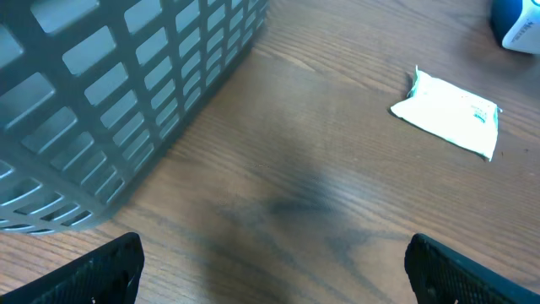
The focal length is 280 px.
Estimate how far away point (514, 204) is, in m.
0.307
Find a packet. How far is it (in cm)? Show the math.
Pixel: (450, 114)
Opposite edges: (408, 92), (497, 135)
Apparent size = √((497 − 408)² + (135 − 92)²) = 99 px
Actual size ≈ 11.6 cm
Depth = focal length × actual size / apparent size = 280 × 11.6 / 99 = 32.8 cm
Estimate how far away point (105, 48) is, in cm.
14.0
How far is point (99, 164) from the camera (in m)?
0.177
